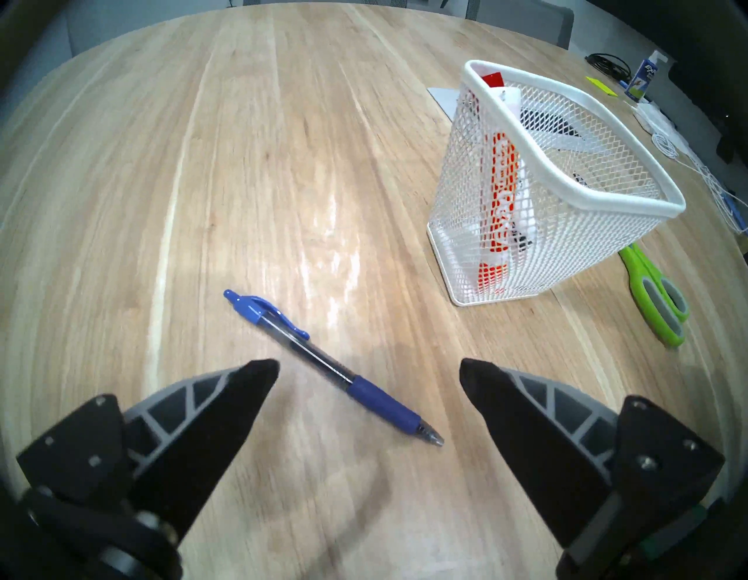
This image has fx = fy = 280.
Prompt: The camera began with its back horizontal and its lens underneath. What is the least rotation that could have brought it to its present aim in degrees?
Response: approximately 30 degrees

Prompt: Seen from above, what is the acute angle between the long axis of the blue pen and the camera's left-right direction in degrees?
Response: approximately 33 degrees

